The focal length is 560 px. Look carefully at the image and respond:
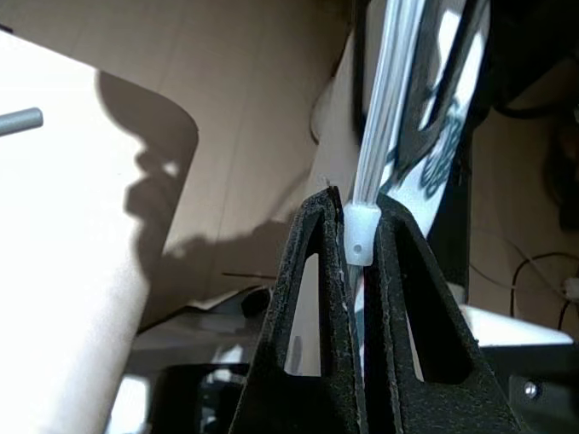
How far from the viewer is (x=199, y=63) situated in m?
1.269

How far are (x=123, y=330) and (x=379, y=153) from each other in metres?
0.245

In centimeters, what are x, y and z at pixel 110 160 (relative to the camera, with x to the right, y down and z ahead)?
(-10.8, -3.4, 34.1)

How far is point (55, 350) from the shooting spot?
0.289m

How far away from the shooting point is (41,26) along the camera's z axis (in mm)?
1172

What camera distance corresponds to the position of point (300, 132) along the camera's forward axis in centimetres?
130.0

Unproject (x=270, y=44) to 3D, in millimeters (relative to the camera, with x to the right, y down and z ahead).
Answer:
(-43, -420, 1365)

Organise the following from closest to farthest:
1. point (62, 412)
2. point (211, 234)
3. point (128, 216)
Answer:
1. point (62, 412)
2. point (128, 216)
3. point (211, 234)

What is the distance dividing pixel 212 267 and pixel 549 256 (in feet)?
3.024

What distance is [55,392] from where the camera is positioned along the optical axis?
28.2 centimetres

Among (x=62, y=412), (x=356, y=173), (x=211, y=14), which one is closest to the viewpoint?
(x=356, y=173)

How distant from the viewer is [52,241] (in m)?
0.309

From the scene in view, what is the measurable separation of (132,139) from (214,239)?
76.8 centimetres

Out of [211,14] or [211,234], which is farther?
[211,14]

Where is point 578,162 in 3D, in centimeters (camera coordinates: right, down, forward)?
(76.1, -14.3, 143.3)

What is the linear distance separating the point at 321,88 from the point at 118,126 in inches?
42.46

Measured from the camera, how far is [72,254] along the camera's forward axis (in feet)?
1.021

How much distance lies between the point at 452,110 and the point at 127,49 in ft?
3.961

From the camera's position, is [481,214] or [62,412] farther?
[481,214]

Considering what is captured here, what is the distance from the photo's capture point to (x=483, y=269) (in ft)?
4.465

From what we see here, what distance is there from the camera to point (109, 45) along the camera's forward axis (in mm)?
1207

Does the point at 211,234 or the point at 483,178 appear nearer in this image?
the point at 211,234

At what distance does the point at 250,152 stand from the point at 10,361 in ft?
3.191
